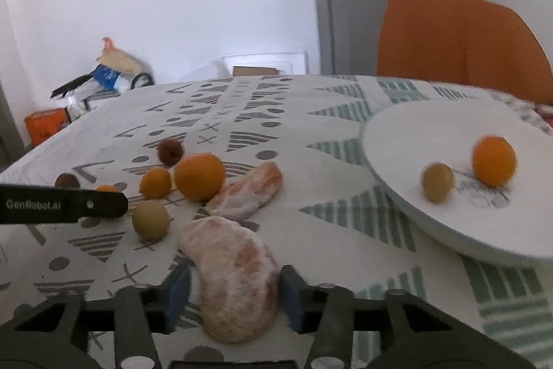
To place the yellowish-green fruit near (149, 219) at the horizontal centre of the image, should we move it left or right?
right
Using the peeled segment as the baseline, is the yellowish-green fruit near (149, 219) closer to the camera or farther from it?
farther
Compared to the yellowish-green fruit near (149, 219), which way vertically is the peeled segment in the image, down or up?
down
Is the yellowish-green fruit near (149, 219) too wide for the robot's fingers, which open to 0.63 in? Answer yes or no.
yes
